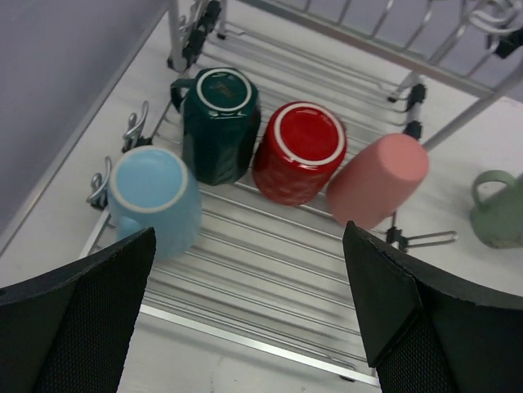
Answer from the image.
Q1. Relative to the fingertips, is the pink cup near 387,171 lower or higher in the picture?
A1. higher

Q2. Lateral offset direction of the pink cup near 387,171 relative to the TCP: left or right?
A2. right

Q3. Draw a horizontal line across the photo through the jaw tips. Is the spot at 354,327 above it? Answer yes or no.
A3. no

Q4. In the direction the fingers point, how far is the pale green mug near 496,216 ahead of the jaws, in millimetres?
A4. 172

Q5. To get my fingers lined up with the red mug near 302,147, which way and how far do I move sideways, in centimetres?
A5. right: 4.3

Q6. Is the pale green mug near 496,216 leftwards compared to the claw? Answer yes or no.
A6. no

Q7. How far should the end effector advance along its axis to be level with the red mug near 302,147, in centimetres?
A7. 15.4

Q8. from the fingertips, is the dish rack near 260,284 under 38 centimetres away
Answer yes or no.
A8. yes

